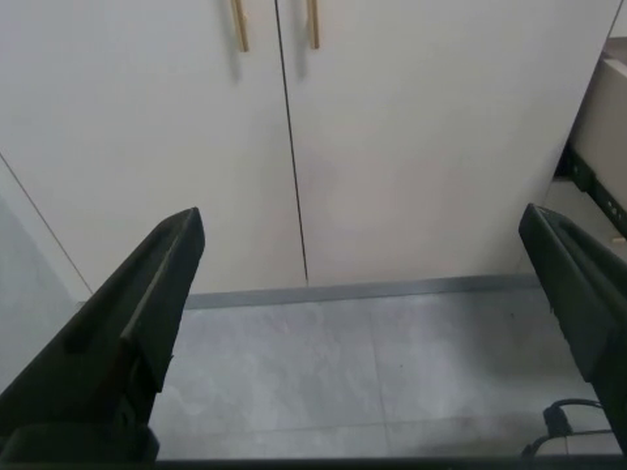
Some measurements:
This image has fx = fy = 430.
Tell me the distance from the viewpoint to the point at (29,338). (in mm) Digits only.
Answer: 659
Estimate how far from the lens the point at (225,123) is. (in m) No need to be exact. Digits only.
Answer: 0.57
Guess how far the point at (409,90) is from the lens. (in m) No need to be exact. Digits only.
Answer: 0.55
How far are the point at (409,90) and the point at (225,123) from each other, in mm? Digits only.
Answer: 246
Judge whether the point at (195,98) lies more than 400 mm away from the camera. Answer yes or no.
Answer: yes
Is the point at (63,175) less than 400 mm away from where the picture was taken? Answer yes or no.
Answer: no
